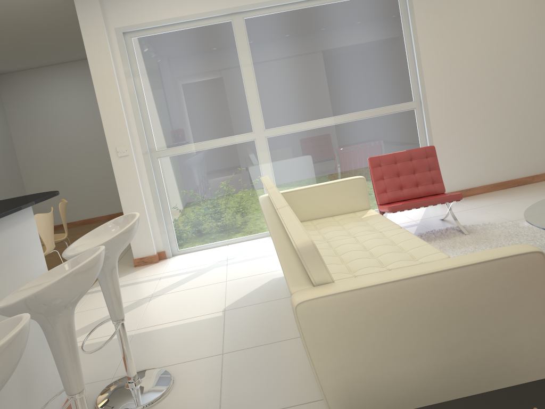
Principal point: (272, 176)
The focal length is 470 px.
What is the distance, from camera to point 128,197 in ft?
17.7

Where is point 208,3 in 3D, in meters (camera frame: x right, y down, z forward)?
(-0.72, -1.95, 5.33)

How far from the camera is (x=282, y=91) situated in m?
5.57

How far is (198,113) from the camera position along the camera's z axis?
5517mm

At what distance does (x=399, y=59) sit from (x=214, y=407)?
4.51 metres

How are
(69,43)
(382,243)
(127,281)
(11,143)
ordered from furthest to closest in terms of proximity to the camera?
(11,143) → (69,43) → (127,281) → (382,243)

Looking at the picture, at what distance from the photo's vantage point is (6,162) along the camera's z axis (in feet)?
29.0

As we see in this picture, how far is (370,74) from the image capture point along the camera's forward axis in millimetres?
5631

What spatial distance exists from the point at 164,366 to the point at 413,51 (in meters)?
4.45

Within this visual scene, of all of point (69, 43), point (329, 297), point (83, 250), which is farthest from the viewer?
point (69, 43)

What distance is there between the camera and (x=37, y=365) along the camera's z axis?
2363 millimetres

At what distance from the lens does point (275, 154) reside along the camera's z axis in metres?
5.64

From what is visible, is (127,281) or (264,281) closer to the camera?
(264,281)

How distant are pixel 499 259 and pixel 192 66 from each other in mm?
4394

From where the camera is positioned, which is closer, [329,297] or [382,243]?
[329,297]

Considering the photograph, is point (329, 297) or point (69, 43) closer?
point (329, 297)

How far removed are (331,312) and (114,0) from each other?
15.5ft

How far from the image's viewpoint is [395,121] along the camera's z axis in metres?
5.72

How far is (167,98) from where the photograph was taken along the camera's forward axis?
547 cm

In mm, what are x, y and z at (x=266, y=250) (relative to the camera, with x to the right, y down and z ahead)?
(-67, 806, 5144)

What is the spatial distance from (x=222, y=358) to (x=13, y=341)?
1.97 metres

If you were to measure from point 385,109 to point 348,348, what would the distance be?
4.33 meters

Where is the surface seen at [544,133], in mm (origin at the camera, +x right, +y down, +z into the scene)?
(3364, -534, 5823)
